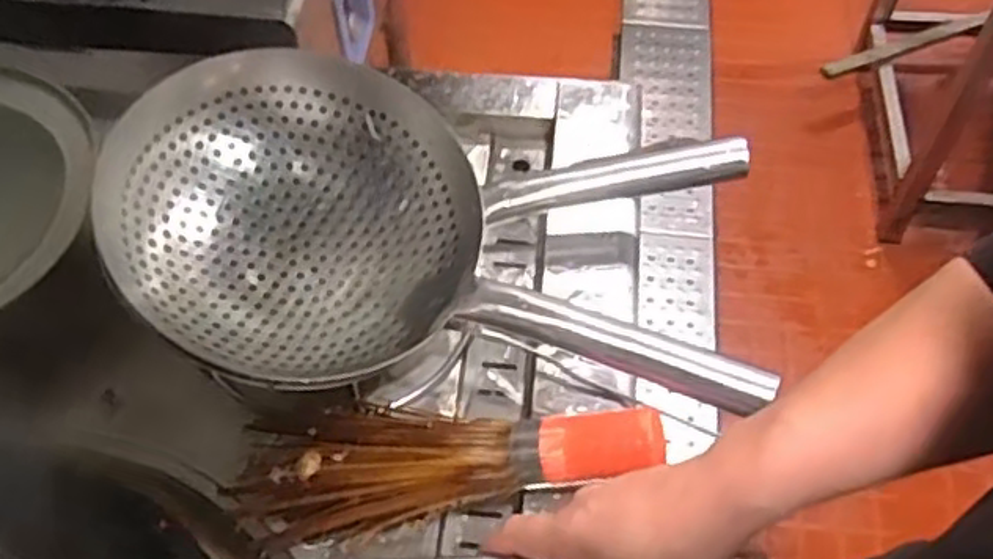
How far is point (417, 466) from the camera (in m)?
0.626
